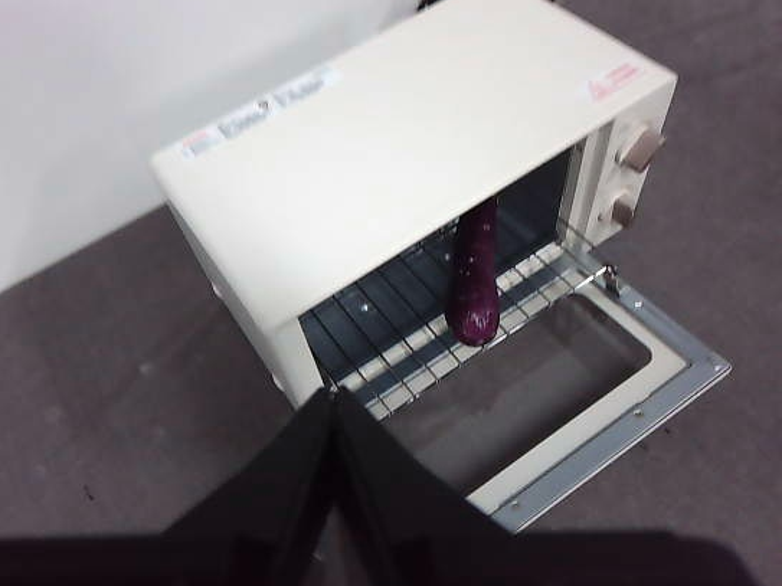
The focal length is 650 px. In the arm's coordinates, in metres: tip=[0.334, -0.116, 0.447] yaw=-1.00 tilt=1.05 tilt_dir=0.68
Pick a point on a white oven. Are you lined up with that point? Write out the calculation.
White oven: at (318, 197)
Where the gripper would land, going straight down: below the image
Error right in the image ≈ -0.047 m
Error up in the image ≈ 0.280 m
Image right, in the arm's axes = (cos(yaw), sin(yaw)) = (cos(-1.00), sin(-1.00)) = (0.540, -0.841)
Image up, in the arm's axes = (-sin(yaw), cos(yaw)) = (0.841, 0.540)
Move = error right · image right + error up · image up = -0.047 · (0.540, -0.841) + 0.280 · (0.841, 0.540) = (0.210, 0.191) m
Target = tip + move = (0.334, -0.116) + (0.210, 0.191) = (0.544, 0.075) m
Length of the move = √(0.210² + 0.191²) = 0.284 m
Lined up (within 0.02 m)? 0.284 ≥ 0.02, so no
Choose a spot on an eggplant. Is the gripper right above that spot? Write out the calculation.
Eggplant: at (473, 305)
Where the gripper would land, going straight down: below the image
Error right in the image ≈ 0.054 m
Error up in the image ≈ 0.247 m
Image right, in the arm's axes = (cos(yaw), sin(yaw)) = (cos(-1.00), sin(-1.00)) = (0.540, -0.841)
Image up, in the arm's axes = (-sin(yaw), cos(yaw)) = (0.841, 0.540)
Move = error right · image right + error up · image up = 0.054 · (0.540, -0.841) + 0.247 · (0.841, 0.540) = (0.237, 0.088) m
Target = tip + move = (0.334, -0.116) + (0.237, 0.088) = (0.571, -0.028) m
Length of the move = √(0.237² + 0.088²) = 0.253 m
Lined up (within 0.02 m)? 0.253 ≥ 0.02, so no
